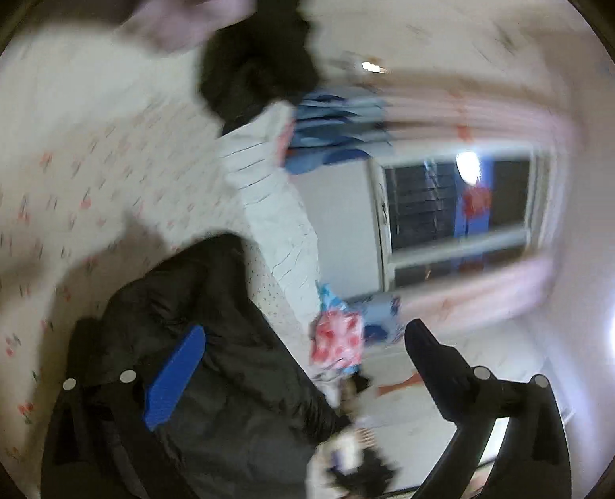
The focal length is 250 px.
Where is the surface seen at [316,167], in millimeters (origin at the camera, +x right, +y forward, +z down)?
(36, 979, -342)

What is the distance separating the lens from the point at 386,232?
4.209 ft

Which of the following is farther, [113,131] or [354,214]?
[354,214]

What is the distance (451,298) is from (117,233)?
1.701 meters

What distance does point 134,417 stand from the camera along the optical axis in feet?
0.150

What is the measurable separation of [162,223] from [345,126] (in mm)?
841

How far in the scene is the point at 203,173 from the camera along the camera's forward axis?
1.438ft

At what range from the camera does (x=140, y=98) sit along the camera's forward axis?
0.203 meters

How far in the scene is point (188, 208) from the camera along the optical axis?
36.9 cm

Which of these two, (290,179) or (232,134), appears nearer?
(232,134)

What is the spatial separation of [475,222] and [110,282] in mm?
1882

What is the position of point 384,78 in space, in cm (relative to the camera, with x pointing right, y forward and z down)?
(34.7, 86.1, -77.2)

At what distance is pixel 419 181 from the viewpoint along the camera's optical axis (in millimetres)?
1329

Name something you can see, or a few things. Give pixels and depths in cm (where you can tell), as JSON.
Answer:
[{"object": "lilac cloth", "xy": [184, 18]}, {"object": "white floral bed sheet", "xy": [78, 176]}, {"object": "white quilted cover", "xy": [273, 212], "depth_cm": 80.0}, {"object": "window", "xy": [455, 204]}, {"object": "black padded jacket", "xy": [240, 391]}]

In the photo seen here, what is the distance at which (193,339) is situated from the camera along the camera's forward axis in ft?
0.327

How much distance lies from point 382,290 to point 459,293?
0.539 metres

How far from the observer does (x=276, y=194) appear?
827mm

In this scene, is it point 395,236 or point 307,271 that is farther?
point 395,236
